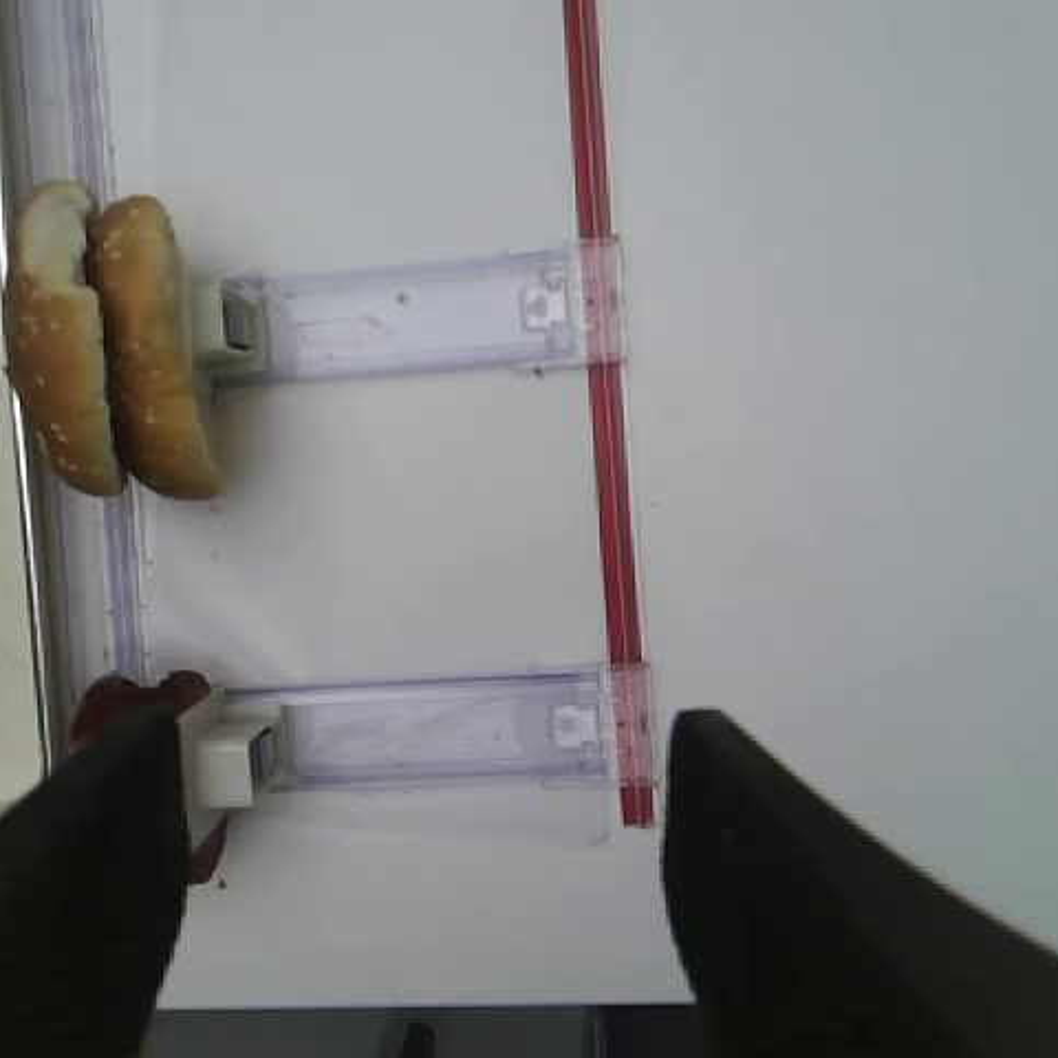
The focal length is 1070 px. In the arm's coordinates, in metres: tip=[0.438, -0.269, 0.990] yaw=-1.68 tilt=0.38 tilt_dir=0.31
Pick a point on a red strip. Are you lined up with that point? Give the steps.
Red strip: at (580, 65)
Where the gripper would land: (534, 578)
Gap right in the picture ≈ 0.012 m
Gap up in the picture ≈ 0.162 m
Picture right, in the arm's axes = (cos(yaw), sin(yaw)) = (cos(-1.68), sin(-1.68)) = (-0.109, -0.994)
Picture up, in the arm's axes = (-sin(yaw), cos(yaw)) = (0.994, -0.109)
Move = gap right · picture right + gap up · picture up = 0.012 · (-0.109, -0.994) + 0.162 · (0.994, -0.109) = (0.160, -0.030) m
New position = tip + move = (0.438, -0.269) + (0.160, -0.030) = (0.598, -0.299) m
Distance to move = √(0.160² + (-0.030)²) = 0.163 m
Lined up (within 0.02 m)? 0.163 ≥ 0.02, so no
